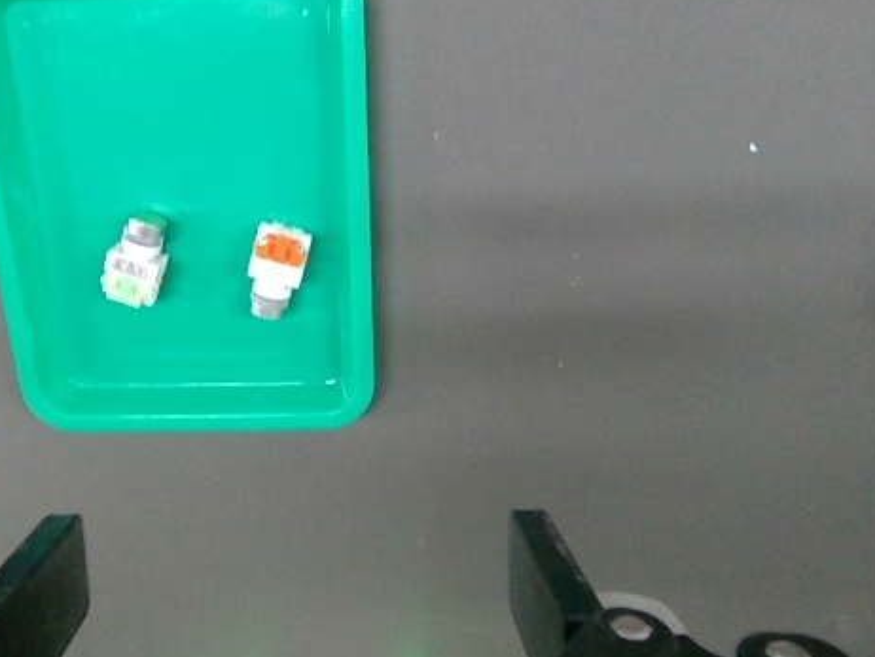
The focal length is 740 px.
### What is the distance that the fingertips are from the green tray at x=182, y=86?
roughly 39.9 centimeters

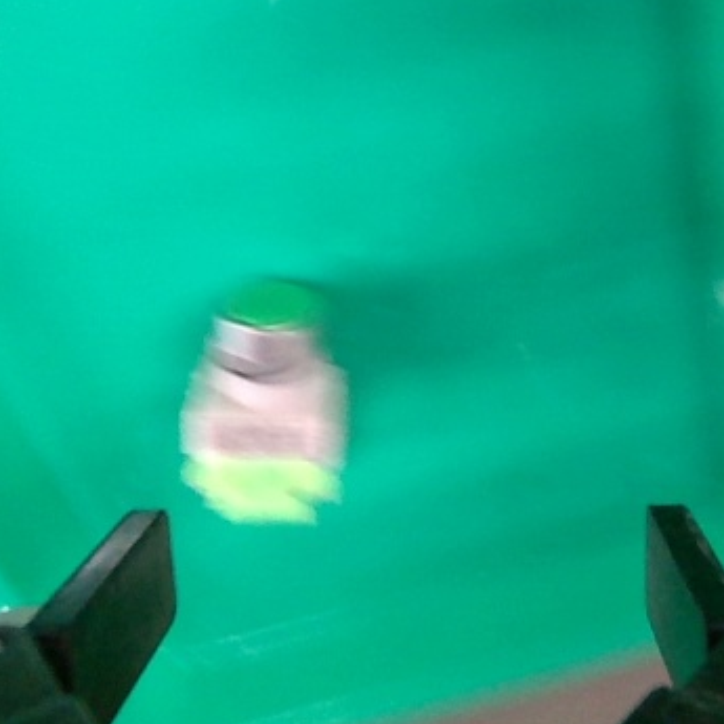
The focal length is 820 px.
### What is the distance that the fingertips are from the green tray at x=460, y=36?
roughly 12.7 centimeters

